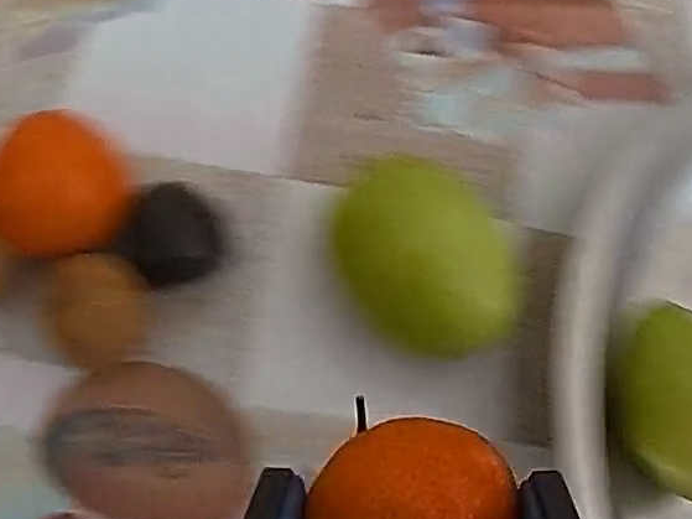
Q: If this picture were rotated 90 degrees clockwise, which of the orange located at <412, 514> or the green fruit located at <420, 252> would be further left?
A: the orange
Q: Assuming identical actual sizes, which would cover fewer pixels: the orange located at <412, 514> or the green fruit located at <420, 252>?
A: the green fruit
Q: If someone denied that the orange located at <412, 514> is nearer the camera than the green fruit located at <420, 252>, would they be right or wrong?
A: wrong
